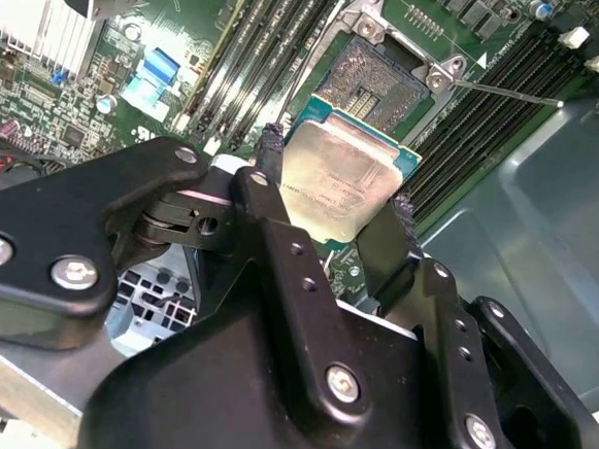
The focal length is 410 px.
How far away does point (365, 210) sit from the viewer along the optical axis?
0.15m

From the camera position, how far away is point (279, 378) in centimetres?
6.6

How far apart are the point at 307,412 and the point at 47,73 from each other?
0.24m

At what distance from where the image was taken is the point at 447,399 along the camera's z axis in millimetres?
72

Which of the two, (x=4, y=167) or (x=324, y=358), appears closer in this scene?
(x=324, y=358)

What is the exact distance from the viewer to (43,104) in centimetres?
23.5

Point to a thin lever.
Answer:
(510, 94)

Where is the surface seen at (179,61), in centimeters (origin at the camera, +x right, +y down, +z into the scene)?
(-6.4, -8.8, 21.7)

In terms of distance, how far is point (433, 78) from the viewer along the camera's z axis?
212mm

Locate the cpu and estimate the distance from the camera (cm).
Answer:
(345, 181), 14.3 cm

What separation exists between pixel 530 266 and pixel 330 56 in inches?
5.63

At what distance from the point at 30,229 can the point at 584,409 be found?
0.381 feet

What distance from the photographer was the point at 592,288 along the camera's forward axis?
0.16m

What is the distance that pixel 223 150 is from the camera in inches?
9.26

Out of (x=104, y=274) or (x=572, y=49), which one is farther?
(x=572, y=49)

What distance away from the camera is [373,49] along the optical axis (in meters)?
0.21

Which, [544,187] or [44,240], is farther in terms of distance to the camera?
[544,187]

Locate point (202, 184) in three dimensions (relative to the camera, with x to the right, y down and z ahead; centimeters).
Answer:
(-2.5, -1.0, 10.5)

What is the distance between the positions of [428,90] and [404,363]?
6.81 inches
